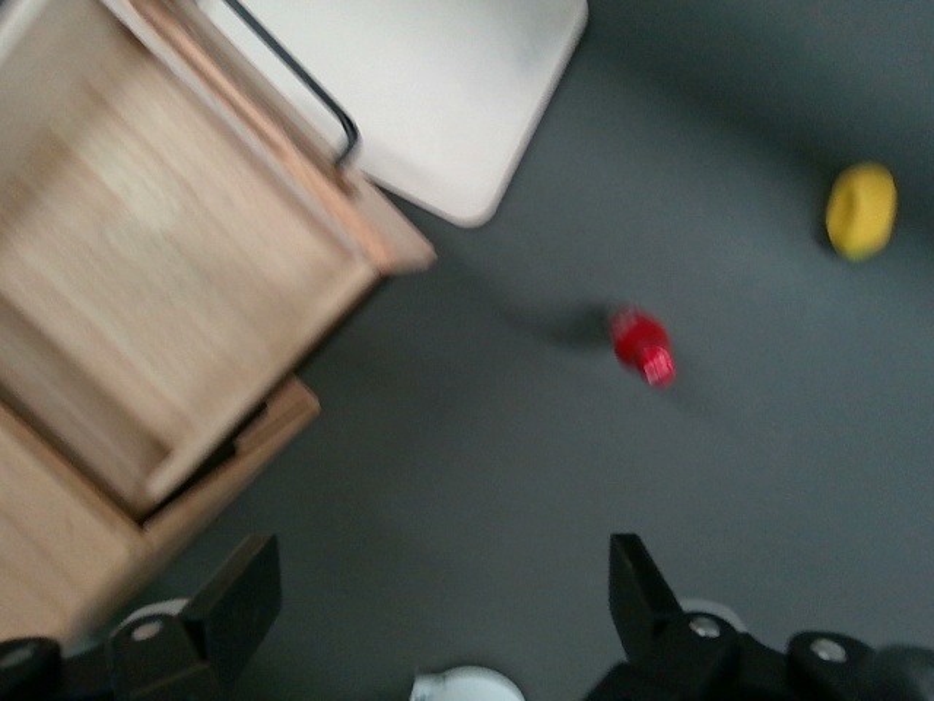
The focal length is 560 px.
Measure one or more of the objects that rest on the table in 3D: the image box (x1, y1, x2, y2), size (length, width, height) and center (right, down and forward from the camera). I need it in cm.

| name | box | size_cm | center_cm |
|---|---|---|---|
| red bottle | [609, 307, 676, 387] | [4.6, 3.9, 18.8] | [16.6, -1.4, 55.4] |
| yellow cylinder | [826, 162, 898, 261] | [9.9, 5.6, 4.5] | [40.6, -14.4, 57.5] |

